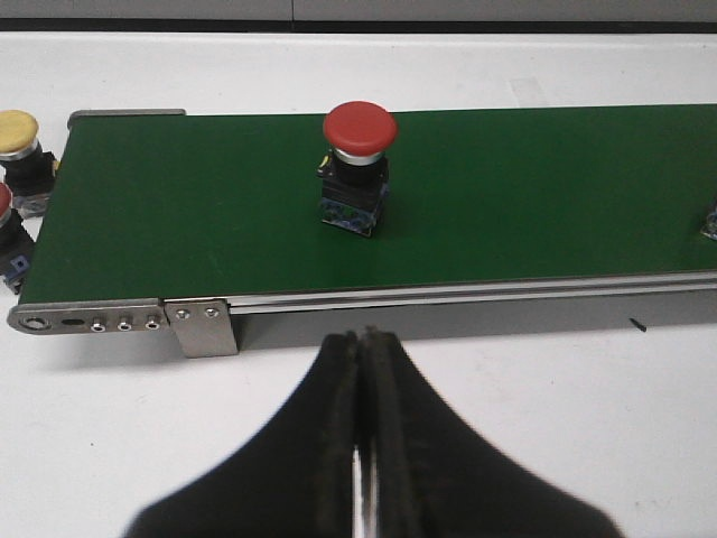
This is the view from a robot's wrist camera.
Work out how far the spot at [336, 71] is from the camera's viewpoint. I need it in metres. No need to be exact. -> 0.54
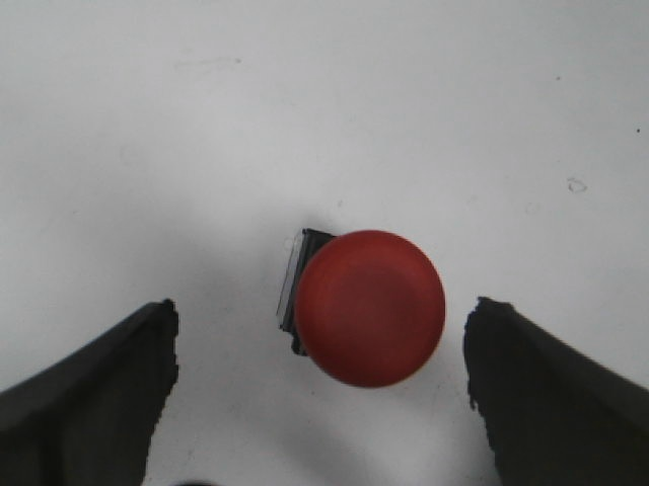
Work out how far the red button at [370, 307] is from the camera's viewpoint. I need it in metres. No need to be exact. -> 0.12
